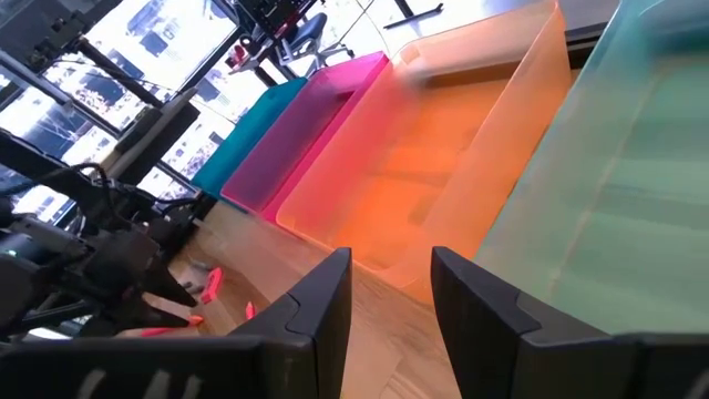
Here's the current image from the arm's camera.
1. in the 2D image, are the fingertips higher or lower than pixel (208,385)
higher
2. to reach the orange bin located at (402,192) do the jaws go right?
yes
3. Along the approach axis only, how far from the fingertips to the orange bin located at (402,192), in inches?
9.7
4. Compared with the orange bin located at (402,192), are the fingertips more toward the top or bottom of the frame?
bottom
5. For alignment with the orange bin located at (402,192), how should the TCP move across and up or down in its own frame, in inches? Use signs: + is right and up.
1.2, -2.5
